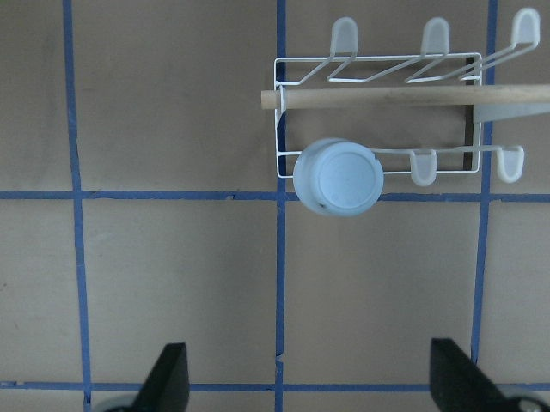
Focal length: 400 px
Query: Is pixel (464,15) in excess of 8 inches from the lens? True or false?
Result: true
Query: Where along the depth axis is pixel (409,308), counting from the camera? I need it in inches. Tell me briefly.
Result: About 19.1 inches from the camera.
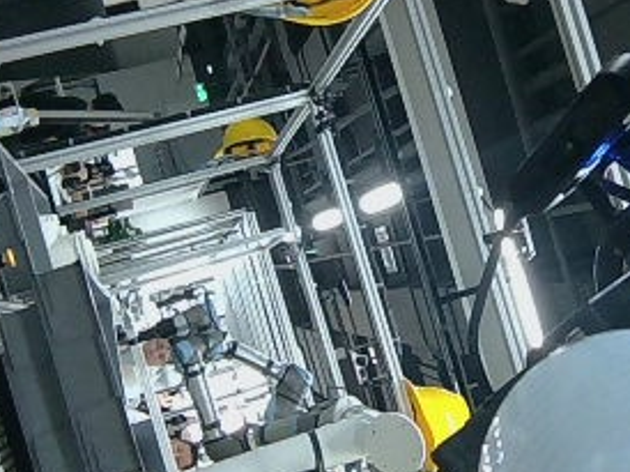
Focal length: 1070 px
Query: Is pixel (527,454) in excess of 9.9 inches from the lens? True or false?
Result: false
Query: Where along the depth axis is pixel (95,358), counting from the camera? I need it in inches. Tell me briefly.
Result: About 78.8 inches from the camera.
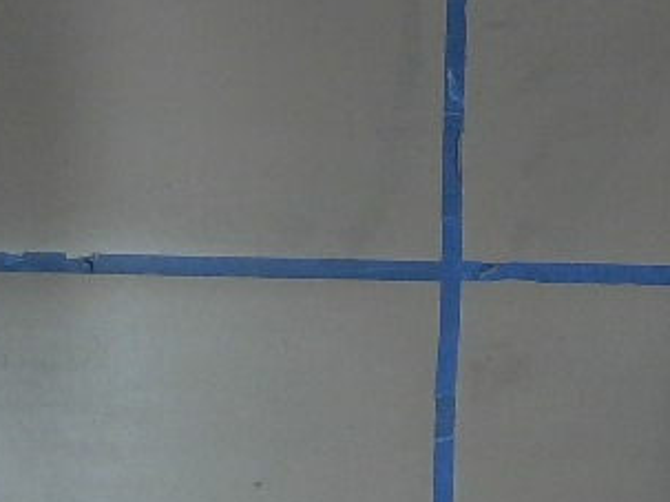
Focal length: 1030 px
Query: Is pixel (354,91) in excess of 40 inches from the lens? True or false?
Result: false
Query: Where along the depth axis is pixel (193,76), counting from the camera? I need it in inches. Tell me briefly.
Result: About 20.1 inches from the camera.
